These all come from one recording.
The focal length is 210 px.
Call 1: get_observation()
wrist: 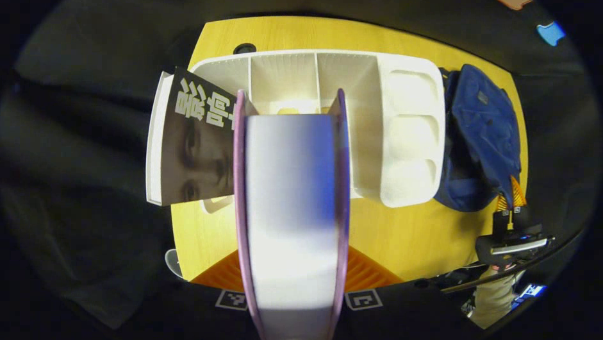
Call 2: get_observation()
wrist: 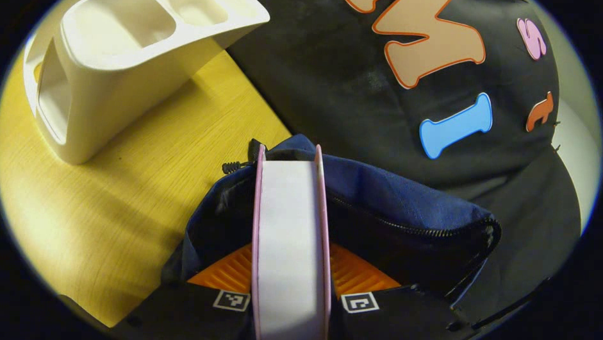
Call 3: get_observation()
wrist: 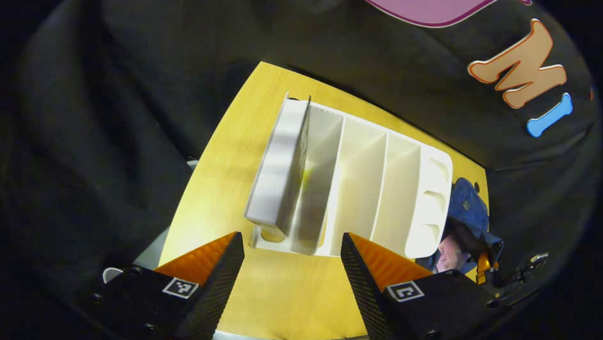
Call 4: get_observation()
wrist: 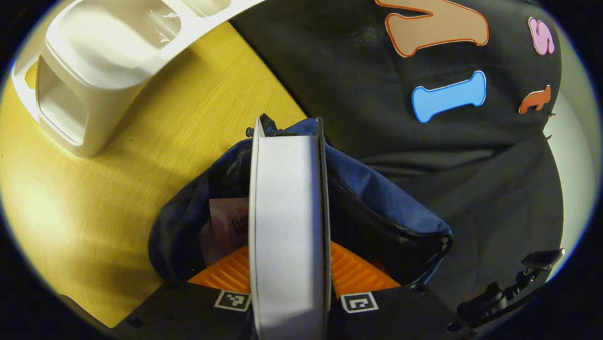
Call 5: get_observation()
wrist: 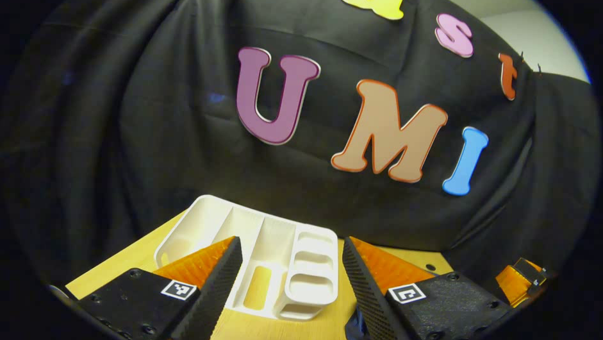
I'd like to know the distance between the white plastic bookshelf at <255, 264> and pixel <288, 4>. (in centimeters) 85.9 cm.
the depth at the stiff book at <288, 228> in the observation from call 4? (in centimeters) 9.4 cm.
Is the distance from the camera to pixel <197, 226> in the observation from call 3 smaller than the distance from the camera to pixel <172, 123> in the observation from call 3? Yes.
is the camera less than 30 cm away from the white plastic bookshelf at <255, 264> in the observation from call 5 No.
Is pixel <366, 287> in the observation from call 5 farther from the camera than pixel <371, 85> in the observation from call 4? No.
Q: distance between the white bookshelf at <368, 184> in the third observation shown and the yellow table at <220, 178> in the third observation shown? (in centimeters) 27.2 cm.
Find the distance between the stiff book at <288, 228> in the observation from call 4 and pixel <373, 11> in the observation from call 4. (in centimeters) 44.8 cm.
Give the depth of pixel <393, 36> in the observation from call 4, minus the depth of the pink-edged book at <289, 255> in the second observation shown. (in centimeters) 22.8 cm.
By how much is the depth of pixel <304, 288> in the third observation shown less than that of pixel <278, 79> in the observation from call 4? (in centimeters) 11.7 cm.
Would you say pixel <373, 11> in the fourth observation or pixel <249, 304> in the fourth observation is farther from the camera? Pixel <373, 11> in the fourth observation.
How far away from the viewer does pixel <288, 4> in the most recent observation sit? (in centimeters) 41.8 cm.
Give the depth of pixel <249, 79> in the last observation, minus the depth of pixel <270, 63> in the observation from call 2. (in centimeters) 13.0 cm.
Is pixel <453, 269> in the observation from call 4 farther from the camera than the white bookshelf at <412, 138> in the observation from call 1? Yes.
